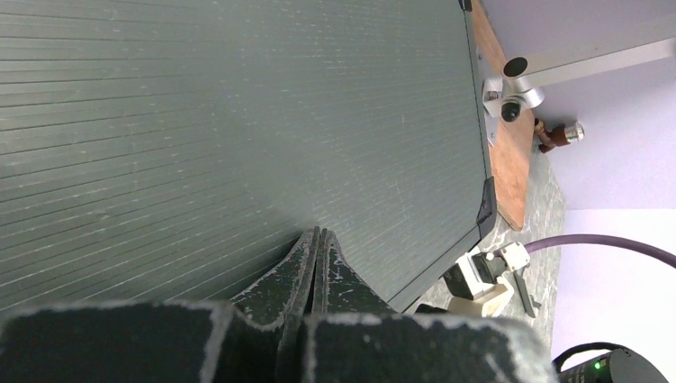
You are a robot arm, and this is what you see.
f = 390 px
How far away does point (x=228, y=253) sit from the point where this was shot? No need to be exact. Tell me briefly.
Maybe 12 cm.
Say how far point (x=61, y=259) is from point (x=270, y=263). No need to be exact. Tell me briefly.
Around 6 cm.
Find the depth of point (x=61, y=259). No need to be exact. Tell me briefly.
Depth: 9 cm.
Is distance camera to point (x=399, y=360) smaller than 1.7 cm?
nope
Depth estimate for point (x=113, y=181), please. No need to be exact. Answer in a sentence.
The camera is 10 cm from point (x=113, y=181).
Which object has the greater depth, point (x=523, y=332) or point (x=566, y=60)? Answer in a sentence.
Point (x=566, y=60), it's more distant.
